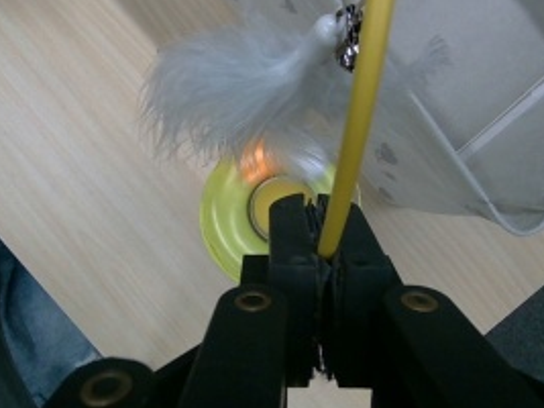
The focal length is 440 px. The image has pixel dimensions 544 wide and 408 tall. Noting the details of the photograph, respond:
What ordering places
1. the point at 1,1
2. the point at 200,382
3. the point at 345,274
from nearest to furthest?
1. the point at 200,382
2. the point at 345,274
3. the point at 1,1

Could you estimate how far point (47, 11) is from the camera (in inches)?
16.62

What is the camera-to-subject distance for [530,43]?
1.418ft

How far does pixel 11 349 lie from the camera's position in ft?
1.57

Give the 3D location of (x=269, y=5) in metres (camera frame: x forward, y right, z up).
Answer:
(0.315, -0.001, 0.142)

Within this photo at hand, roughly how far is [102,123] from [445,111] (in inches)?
13.18

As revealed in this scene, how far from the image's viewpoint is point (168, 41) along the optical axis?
16.77 inches

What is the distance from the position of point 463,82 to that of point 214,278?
0.31m

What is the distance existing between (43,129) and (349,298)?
0.43m

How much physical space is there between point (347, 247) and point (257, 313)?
0.082 ft

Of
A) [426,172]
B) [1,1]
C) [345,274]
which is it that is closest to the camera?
[345,274]

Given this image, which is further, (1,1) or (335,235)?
(1,1)

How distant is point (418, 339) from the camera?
63 millimetres

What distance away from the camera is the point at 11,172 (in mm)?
428

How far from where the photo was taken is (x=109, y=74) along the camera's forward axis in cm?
42.6

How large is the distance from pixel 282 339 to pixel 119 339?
419 millimetres

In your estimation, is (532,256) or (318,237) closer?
(318,237)

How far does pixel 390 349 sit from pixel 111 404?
0.134 ft

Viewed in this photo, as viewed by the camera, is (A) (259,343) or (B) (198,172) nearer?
(A) (259,343)

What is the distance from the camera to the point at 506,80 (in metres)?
0.43

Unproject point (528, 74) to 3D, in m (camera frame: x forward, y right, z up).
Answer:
(0.434, 0.253, 0.128)

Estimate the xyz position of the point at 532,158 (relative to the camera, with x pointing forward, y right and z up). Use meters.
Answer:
(0.326, 0.193, 0.034)

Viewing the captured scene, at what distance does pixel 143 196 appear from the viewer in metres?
0.43
